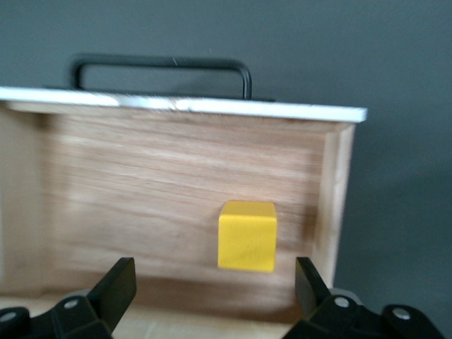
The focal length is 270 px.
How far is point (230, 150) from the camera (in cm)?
26.5
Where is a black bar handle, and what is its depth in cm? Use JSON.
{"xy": [161, 65], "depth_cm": 23.1}
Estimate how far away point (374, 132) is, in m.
0.355
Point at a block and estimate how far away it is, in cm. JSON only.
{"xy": [246, 236], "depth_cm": 22.0}
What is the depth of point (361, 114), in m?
0.184
